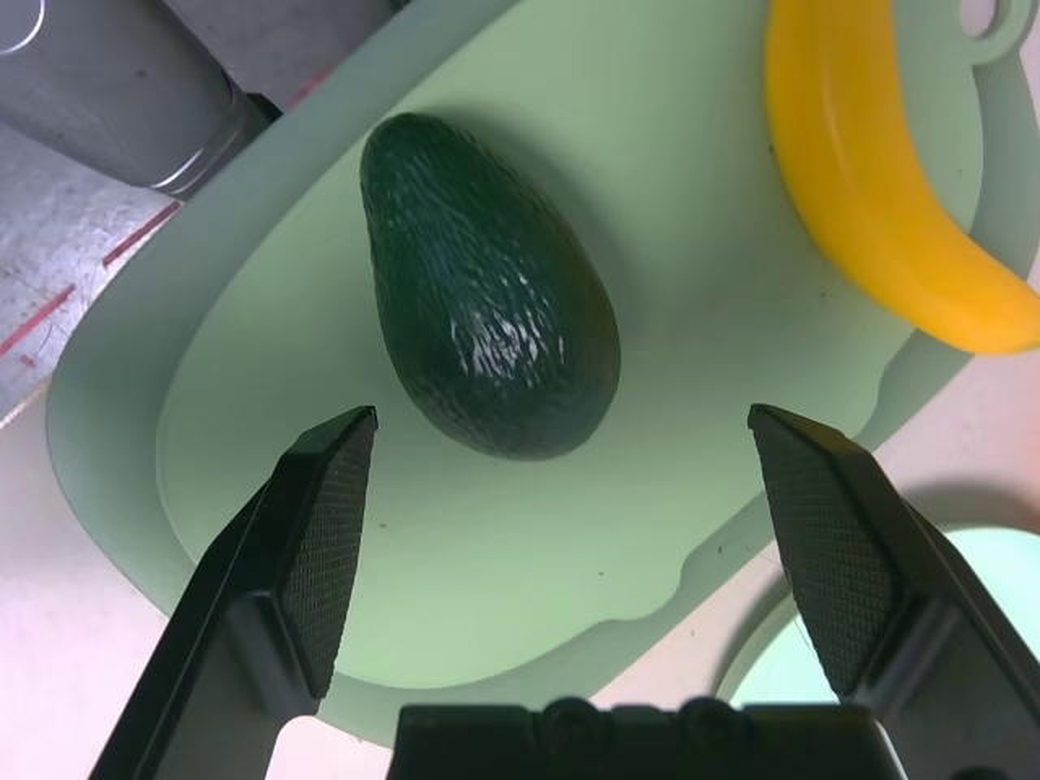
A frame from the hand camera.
> In a mirrored copy of this image, which would be further right, the banana or the avocado?
the avocado
> If objects are stored in an array ordered by image column, with index 0 at the left, which gets index 0: the banana or the avocado?
the avocado
